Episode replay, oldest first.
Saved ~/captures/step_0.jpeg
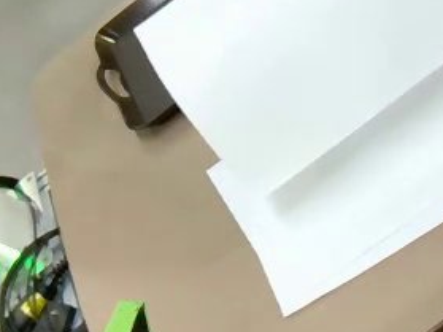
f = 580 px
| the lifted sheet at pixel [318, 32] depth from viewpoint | 48.8 centimetres. |
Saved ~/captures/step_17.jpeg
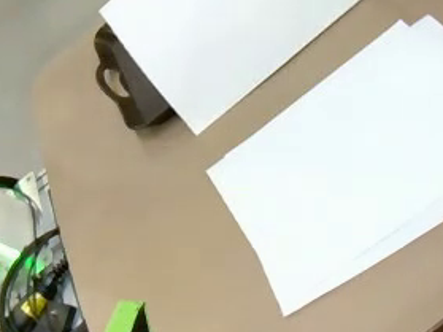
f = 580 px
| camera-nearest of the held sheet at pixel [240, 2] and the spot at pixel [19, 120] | The held sheet at pixel [240, 2]. |
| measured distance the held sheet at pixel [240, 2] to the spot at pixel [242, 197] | 24.5 centimetres. |
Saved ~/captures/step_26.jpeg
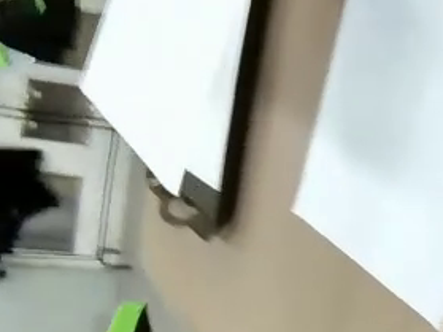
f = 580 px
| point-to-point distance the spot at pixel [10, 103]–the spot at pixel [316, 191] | 420.4 centimetres. |
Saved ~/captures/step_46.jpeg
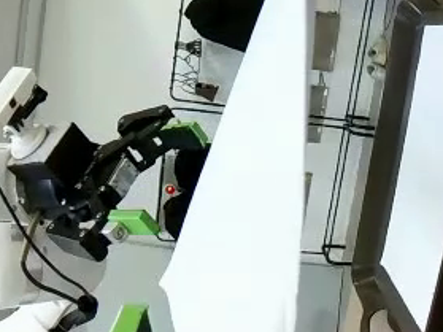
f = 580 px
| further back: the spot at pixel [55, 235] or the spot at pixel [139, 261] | The spot at pixel [139, 261]. |
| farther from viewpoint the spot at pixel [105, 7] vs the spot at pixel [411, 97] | The spot at pixel [105, 7]. |
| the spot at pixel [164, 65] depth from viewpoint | 442.6 centimetres. |
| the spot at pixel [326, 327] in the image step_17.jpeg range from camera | 50.4 centimetres. |
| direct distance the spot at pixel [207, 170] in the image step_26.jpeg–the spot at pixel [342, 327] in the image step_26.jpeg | 32.2 centimetres. |
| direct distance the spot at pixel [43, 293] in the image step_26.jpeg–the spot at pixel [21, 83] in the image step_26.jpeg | 179.0 centimetres. |
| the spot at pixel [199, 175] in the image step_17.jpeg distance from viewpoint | 68.6 centimetres. |
